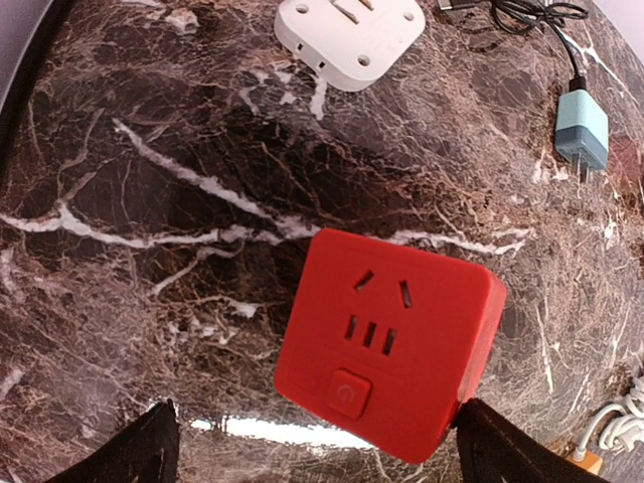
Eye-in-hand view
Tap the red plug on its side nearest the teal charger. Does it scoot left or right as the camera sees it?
Left.
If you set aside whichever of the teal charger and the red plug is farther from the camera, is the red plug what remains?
Yes.
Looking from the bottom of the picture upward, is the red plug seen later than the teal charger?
No.
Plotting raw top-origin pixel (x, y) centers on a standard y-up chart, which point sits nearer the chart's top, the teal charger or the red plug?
The red plug.
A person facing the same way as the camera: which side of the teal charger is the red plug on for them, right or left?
Left.
